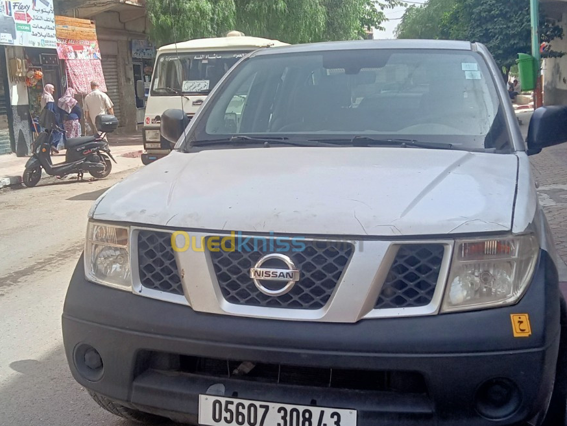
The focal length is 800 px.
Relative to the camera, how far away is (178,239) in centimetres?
285

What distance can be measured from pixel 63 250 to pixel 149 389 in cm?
532

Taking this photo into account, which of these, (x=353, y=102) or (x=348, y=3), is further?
(x=348, y=3)

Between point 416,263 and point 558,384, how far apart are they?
38.5 inches

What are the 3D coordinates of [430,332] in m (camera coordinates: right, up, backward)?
(0.47, -0.39, -2.58)

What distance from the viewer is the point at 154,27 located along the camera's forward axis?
24250 millimetres

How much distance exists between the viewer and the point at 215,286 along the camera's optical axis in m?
2.78

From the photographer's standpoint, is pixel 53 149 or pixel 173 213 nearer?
pixel 173 213

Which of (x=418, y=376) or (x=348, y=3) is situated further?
(x=348, y=3)

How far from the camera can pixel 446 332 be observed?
101 inches

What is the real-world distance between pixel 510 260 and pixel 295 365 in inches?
31.8

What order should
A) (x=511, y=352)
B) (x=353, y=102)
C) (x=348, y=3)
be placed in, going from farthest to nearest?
1. (x=348, y=3)
2. (x=353, y=102)
3. (x=511, y=352)

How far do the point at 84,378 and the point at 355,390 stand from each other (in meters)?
1.05

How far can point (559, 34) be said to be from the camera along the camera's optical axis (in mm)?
28192

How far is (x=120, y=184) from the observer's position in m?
3.41

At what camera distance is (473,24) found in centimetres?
2951

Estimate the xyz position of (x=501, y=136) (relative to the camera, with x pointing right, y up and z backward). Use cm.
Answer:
(98, 34, -363)

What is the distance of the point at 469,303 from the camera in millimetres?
2658

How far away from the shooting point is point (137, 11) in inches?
1004

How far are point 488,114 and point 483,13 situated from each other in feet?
88.1

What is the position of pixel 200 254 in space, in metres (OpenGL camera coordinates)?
(-0.29, -0.14, -2.79)

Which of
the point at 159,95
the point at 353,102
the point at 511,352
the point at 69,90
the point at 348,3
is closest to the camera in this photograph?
the point at 511,352

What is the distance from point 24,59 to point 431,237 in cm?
1911
